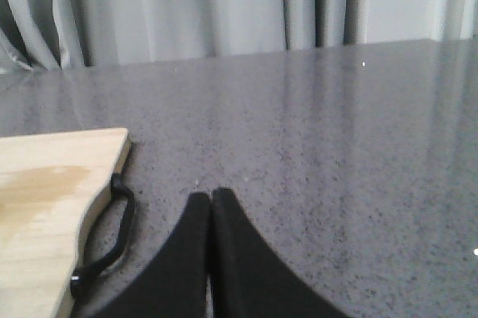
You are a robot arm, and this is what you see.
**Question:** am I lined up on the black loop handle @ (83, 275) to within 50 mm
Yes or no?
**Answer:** No

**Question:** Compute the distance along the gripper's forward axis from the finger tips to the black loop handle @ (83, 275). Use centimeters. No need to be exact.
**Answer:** Roughly 8 cm

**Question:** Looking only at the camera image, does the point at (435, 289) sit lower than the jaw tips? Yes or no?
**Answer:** Yes

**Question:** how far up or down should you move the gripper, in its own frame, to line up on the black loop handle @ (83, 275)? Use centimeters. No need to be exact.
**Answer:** 9 cm down

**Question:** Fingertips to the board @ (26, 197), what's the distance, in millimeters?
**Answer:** Roughly 216 mm

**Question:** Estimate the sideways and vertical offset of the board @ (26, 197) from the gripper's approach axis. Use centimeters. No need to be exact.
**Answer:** 13 cm left / 9 cm down

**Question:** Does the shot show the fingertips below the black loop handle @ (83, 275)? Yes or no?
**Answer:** No

